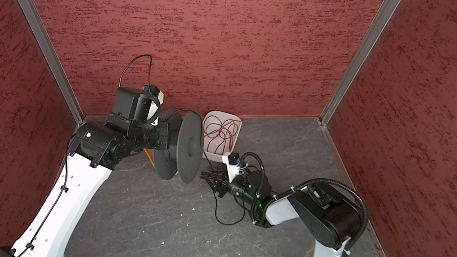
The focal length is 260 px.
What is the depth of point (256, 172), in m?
0.760
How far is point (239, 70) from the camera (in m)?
1.060
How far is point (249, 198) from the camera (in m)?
0.792
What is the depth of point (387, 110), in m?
0.883
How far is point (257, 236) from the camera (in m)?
0.882
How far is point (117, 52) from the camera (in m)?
1.003
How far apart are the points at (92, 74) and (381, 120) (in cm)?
112.8
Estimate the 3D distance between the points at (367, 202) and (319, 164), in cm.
21.7
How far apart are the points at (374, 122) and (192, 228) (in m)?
0.766
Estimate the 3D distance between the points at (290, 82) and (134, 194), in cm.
80.1
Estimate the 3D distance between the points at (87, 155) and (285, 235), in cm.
74.4
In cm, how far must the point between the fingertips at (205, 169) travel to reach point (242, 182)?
13.8
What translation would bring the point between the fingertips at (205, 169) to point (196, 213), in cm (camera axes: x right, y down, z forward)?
-3.1, 16.8, 4.6
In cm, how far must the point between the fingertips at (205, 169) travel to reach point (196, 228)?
21.2
